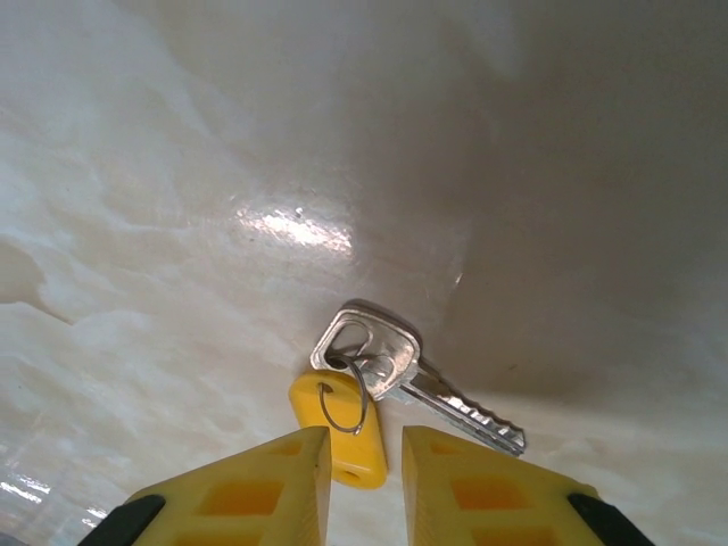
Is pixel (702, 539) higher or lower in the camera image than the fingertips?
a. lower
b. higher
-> a
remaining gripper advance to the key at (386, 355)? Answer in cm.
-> 1.3 cm.
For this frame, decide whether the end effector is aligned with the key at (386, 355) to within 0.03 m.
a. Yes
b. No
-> a
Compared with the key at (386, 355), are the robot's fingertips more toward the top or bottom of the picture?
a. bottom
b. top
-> a
